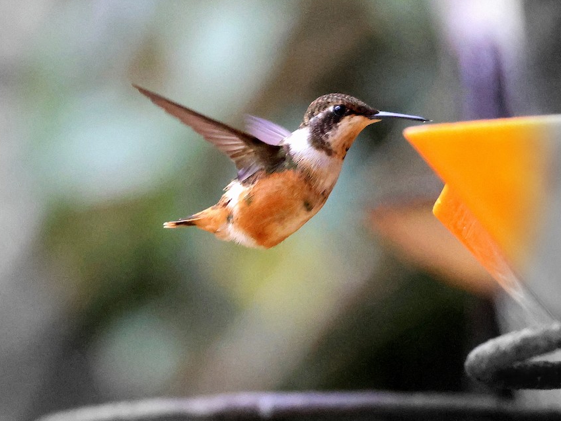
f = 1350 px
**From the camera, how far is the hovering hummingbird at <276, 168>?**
About 347 millimetres

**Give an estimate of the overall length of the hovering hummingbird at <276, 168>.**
About 69 millimetres

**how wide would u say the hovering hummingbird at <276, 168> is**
About 29 millimetres

